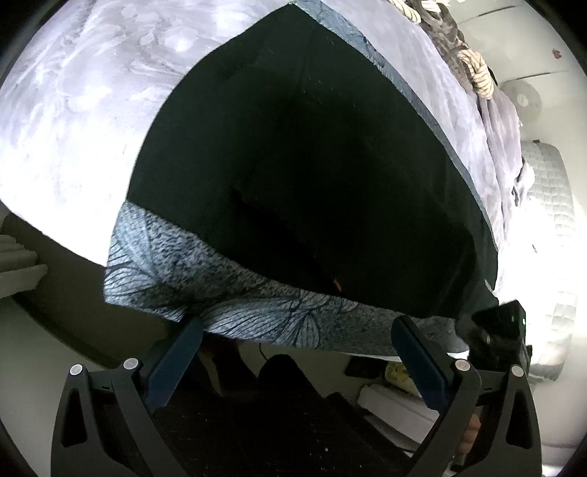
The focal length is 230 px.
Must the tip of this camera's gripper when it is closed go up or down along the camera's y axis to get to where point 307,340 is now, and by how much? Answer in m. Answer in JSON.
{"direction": "down", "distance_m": 0.024}

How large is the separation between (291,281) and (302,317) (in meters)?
0.023

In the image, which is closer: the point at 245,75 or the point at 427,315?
the point at 245,75

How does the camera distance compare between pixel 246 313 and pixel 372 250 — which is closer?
pixel 246 313

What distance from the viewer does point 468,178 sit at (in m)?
0.339

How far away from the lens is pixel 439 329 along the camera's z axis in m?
0.209

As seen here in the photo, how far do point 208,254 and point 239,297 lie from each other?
27 mm

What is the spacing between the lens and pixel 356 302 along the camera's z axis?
145 mm

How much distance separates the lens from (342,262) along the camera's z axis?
0.487 feet

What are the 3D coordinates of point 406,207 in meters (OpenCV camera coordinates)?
(0.106, -0.039, 0.196)

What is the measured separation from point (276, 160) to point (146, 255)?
9.0 cm

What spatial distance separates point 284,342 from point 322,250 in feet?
0.204

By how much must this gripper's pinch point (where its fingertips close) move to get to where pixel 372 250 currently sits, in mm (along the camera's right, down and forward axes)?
(59, -33, 35)

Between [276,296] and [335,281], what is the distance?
0.043 m

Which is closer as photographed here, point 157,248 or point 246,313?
point 157,248

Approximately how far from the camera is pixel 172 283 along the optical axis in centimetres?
9.3

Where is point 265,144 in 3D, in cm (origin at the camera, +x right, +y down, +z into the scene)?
(-1.8, -6.2, 12.5)

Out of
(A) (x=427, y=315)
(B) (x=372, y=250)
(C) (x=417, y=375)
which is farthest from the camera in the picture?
(A) (x=427, y=315)

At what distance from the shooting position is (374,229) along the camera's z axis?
170 millimetres

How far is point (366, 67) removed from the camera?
0.625ft

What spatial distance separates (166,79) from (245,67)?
0.184ft

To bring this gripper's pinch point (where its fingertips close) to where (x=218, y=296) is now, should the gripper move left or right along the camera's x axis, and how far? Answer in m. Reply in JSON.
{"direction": "left", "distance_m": 0.038}

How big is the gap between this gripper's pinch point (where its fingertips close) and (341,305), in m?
0.030

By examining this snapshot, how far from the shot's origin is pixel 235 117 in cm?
11.2

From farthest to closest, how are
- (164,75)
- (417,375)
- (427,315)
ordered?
1. (427,315)
2. (164,75)
3. (417,375)

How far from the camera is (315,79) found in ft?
0.508

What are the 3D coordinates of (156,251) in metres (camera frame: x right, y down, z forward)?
(-0.063, 0.002, 0.088)
